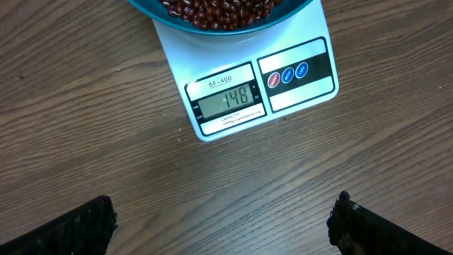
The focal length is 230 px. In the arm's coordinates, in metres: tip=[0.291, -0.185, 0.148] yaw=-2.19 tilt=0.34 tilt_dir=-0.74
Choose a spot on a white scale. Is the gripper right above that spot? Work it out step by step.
White scale: at (253, 76)
Spot straight below the gripper: (220, 141)
Gap right in the picture ≈ 0.031 m
Gap up in the picture ≈ 0.068 m
Picture right, in the arm's axes = (cos(yaw), sin(yaw)) = (cos(-2.19), sin(-2.19)) = (-0.580, -0.814)
Picture up, in the arm's axes = (-sin(yaw), cos(yaw)) = (0.814, -0.580)
Move = gap right × picture right + gap up × picture up = 0.031 × (-0.580, -0.814) + 0.068 × (0.814, -0.580) = (0.037, -0.065) m
Target = tip + move = (0.291, -0.185) + (0.037, -0.065) = (0.328, -0.250) m
Distance to move = √(0.037² + (-0.065)²) = 0.075 m
Lined up (within 0.02 m)? 0.075 ≥ 0.02, so no
